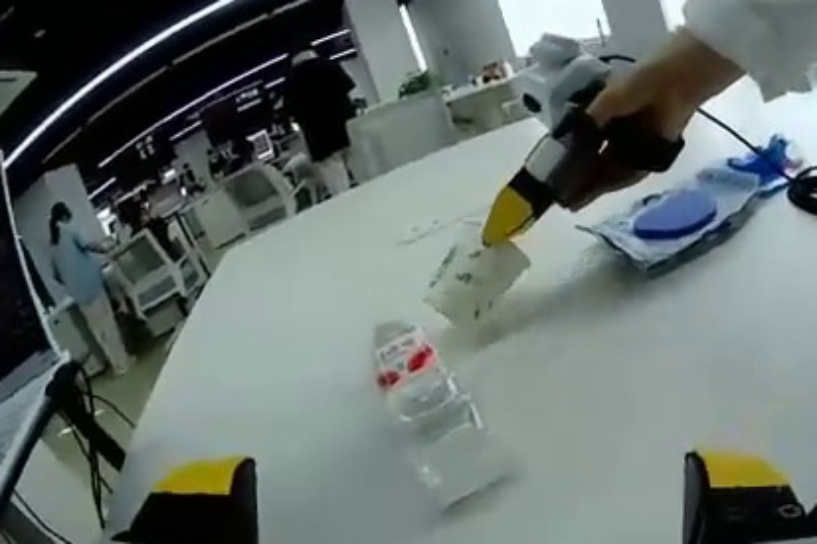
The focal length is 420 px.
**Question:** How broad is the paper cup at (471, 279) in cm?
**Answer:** 7.8 cm

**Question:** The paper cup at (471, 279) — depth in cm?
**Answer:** 35.2 cm

